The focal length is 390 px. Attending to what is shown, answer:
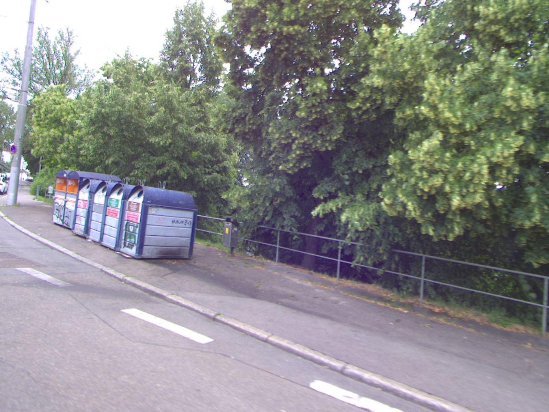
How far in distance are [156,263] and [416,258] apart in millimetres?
5800

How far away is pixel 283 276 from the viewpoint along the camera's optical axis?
9.27m

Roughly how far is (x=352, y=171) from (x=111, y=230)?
6315mm

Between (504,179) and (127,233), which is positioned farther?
(127,233)

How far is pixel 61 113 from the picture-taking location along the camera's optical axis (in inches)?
802

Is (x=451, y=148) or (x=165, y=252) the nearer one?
(x=451, y=148)

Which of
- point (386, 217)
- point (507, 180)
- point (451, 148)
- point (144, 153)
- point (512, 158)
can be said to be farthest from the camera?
point (144, 153)

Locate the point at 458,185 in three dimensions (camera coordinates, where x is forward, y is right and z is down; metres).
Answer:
(5.78, 2.75, -0.30)

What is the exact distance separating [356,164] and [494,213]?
326 cm

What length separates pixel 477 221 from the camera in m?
6.78

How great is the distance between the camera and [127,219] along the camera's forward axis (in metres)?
9.62

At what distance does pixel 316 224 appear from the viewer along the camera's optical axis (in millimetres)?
11294

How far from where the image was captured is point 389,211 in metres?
6.75

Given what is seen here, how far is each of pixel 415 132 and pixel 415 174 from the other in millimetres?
843

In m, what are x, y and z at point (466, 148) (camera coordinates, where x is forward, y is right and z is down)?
(6.29, 3.11, -0.90)

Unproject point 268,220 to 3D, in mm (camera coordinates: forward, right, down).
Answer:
(10149, -145, 352)

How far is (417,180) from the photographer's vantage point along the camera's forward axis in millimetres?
6265

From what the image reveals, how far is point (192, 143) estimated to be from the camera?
15.3 metres

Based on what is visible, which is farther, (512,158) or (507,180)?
(507,180)

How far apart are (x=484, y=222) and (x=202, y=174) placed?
36.6 ft

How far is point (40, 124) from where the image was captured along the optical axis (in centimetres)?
2292

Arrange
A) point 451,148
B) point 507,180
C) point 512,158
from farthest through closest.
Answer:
point 451,148 > point 507,180 > point 512,158

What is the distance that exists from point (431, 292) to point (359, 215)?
2236 mm
